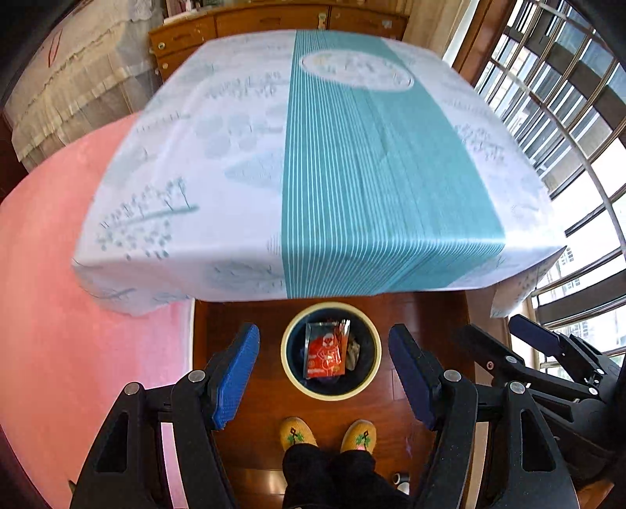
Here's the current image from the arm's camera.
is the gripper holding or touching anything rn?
No, nothing is between the gripper's fingers.

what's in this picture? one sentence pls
A wrist-camera view of a room with a white and teal cloth-covered surface, a pink surface on the left, a barred window on the right, and a round bin with a red packet in it on a wooden floor.

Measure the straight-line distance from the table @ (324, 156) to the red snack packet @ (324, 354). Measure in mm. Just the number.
500

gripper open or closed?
Open.

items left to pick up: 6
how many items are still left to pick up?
6 items

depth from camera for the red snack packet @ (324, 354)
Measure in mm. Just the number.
590

